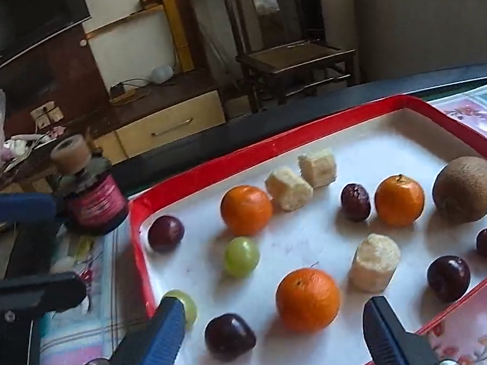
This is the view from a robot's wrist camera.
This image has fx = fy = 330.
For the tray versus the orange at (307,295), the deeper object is the tray.
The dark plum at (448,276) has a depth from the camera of 0.172 metres.
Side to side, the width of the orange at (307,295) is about 0.035 metres.
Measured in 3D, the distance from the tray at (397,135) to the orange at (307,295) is 0.218 metres.
